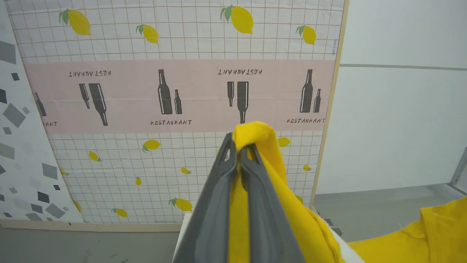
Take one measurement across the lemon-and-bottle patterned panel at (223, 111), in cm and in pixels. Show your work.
Real size ≈ 119.6 cm
Edges: (43, 111), (325, 111)
Size in the image = 325 - 43 = 282 px
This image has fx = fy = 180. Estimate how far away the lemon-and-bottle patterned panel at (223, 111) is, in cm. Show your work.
Depth = focal length × real size / size in the image = 180 × 119.6 / 282 = 76.3 cm
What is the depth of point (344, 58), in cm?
86.9
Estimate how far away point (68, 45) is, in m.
0.631
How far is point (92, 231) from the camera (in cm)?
96.4
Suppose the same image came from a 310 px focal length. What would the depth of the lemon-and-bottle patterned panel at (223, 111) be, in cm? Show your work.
Depth = focal length × real size / size in the image = 310 × 119.6 / 282 = 131.5 cm
